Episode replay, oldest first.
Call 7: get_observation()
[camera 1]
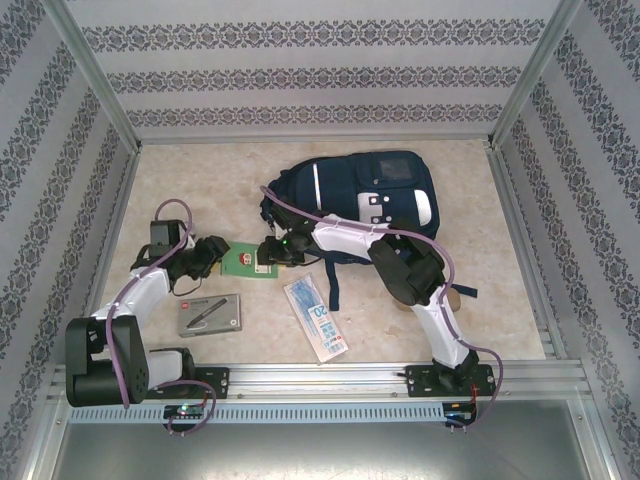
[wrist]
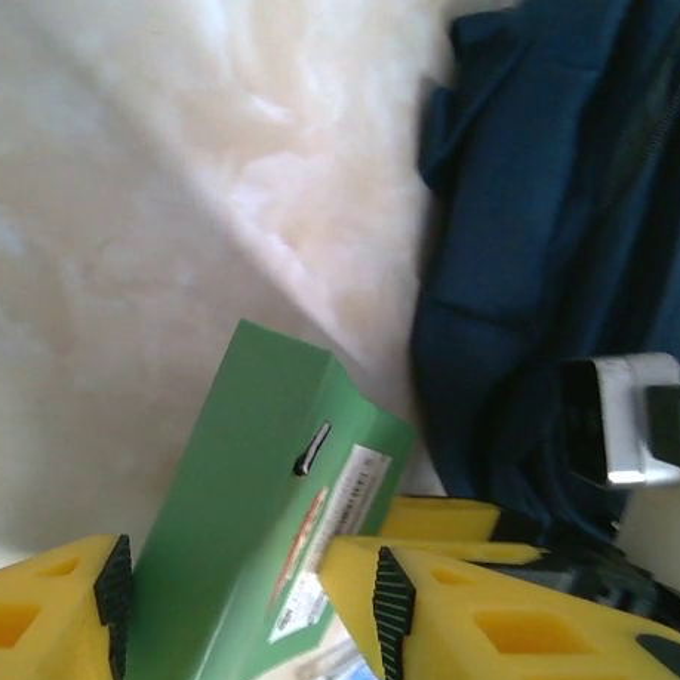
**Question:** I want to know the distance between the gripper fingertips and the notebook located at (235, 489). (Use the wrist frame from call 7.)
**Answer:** Approx. 1.5 cm

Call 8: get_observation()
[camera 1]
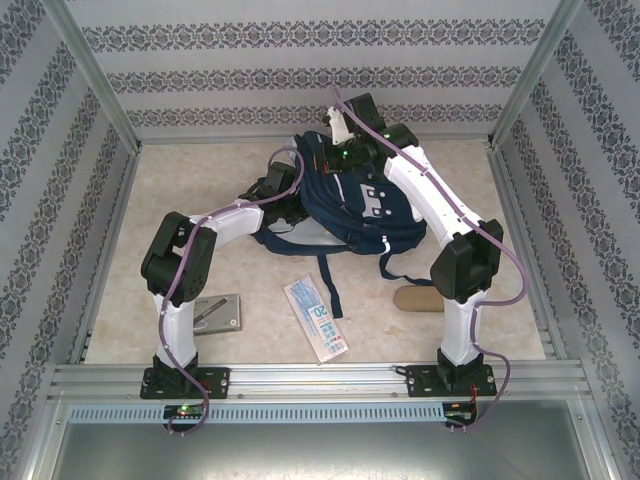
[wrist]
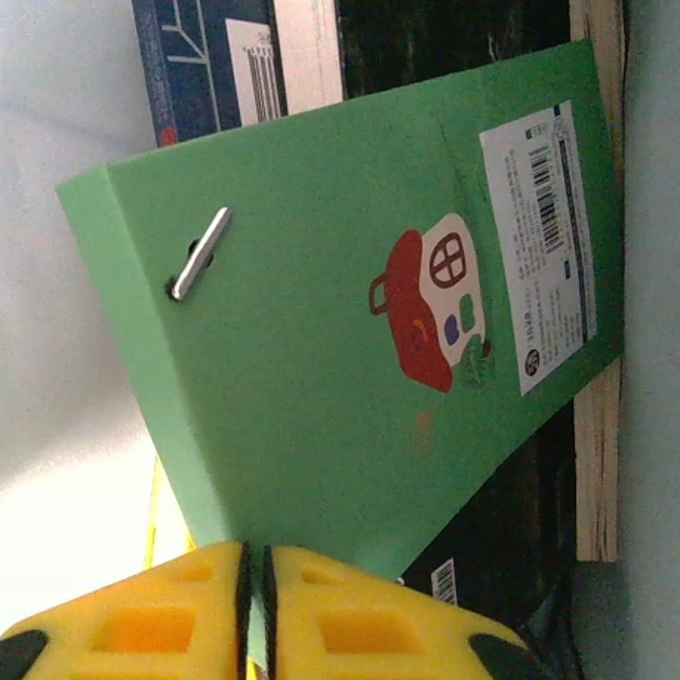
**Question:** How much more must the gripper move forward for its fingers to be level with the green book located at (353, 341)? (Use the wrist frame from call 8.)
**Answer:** Approx. 3.1 cm

